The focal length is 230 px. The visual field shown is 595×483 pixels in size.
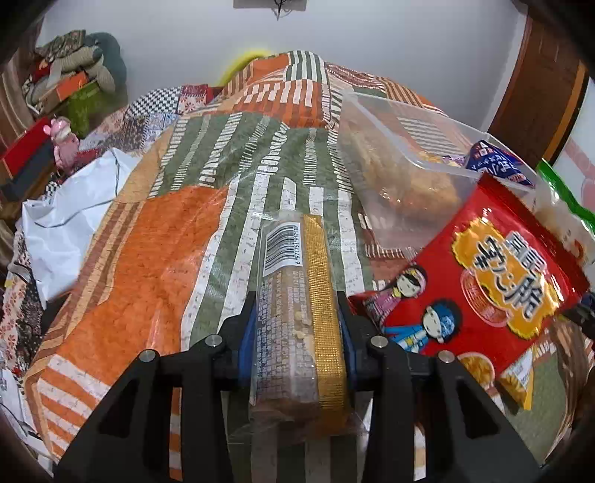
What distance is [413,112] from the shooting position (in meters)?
0.207

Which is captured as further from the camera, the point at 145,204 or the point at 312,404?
the point at 145,204

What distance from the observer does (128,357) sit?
8.9 cm

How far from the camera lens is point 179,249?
142 mm

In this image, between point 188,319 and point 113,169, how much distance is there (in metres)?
0.490

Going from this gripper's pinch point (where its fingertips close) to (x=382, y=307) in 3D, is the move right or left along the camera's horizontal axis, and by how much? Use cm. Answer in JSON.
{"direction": "right", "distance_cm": 4.0}

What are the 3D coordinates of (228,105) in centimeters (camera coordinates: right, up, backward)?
(-13.4, 25.6, -36.5)

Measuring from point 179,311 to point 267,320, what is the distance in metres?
0.053

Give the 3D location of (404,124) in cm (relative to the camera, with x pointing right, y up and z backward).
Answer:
(12.1, 13.4, -22.0)

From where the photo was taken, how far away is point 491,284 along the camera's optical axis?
0.074 m

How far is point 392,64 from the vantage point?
1096 millimetres

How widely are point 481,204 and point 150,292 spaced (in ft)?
0.627

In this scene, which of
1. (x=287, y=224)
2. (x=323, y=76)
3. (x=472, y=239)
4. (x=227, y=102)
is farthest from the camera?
(x=323, y=76)

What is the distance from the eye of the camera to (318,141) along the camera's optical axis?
23.2cm

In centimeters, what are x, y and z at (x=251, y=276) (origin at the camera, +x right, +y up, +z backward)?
(-2.8, -2.1, -13.1)

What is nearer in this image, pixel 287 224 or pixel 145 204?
pixel 287 224

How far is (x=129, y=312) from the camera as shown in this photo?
0.348 ft

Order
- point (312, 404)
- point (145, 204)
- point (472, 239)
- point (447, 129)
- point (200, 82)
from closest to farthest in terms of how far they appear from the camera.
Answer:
point (312, 404) < point (472, 239) < point (145, 204) < point (447, 129) < point (200, 82)

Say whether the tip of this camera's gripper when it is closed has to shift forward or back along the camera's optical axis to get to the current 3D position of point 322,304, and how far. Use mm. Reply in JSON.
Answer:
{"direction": "back", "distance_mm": 40}

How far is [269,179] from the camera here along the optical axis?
17.9cm

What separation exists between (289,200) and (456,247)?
0.121 metres

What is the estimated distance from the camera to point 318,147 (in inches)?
8.83

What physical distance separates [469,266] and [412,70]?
1.742 meters

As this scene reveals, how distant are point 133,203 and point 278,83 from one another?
0.399 metres

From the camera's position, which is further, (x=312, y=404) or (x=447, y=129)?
(x=447, y=129)

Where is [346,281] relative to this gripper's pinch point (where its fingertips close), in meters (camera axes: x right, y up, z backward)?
(0.028, 0.010, -0.003)

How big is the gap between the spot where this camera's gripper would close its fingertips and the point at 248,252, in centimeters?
4.3
